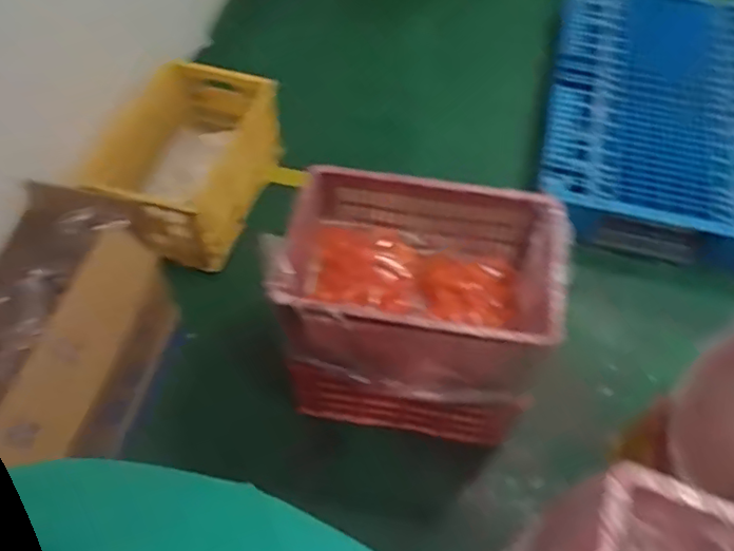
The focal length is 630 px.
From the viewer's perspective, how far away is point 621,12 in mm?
1932

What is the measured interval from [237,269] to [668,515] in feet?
3.66

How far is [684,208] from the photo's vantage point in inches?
62.86

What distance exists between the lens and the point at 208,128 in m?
1.74

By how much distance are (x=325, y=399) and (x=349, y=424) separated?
108 millimetres

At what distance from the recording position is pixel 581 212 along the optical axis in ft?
5.24

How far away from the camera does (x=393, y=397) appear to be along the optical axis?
4.141 ft

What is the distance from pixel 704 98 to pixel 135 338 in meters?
1.64

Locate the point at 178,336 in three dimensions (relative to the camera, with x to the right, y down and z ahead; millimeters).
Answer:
(-440, 142, 1479)

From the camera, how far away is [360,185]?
117.4 centimetres

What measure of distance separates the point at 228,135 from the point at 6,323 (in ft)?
2.71

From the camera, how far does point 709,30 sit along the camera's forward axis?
6.065ft

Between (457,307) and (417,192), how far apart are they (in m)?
0.25

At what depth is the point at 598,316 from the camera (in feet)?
5.60

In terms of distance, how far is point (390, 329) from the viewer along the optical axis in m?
1.03

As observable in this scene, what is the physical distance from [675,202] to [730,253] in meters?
0.19

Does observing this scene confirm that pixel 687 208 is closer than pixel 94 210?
No

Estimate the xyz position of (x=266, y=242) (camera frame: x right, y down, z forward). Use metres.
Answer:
(-0.184, -0.061, 1.153)

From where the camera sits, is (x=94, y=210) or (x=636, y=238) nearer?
(x=94, y=210)

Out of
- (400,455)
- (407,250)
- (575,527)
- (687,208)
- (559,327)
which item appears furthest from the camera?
(687,208)

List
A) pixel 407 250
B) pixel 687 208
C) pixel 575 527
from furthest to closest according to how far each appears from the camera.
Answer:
pixel 687 208 → pixel 407 250 → pixel 575 527

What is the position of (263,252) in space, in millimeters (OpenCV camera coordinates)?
(-190, -42, 1158)

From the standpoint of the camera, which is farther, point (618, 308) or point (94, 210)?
point (618, 308)
